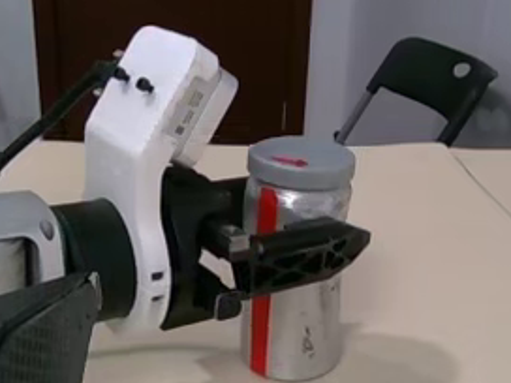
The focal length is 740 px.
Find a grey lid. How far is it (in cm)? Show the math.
Location: (299, 162)
Endpoints: (248, 160), (353, 166)
Apparent span = √((353 − 248)² + (166 − 160)²) = 105 px
Real span ≈ 4.6 cm
Distance = focal length × real span ÷ apparent span = 740 × 4.6 ÷ 105 = 32.4 cm
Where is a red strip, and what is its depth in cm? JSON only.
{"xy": [265, 216], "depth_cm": 32.2}
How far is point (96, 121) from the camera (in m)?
0.285
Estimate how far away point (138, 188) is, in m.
0.272
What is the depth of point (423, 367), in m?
0.371
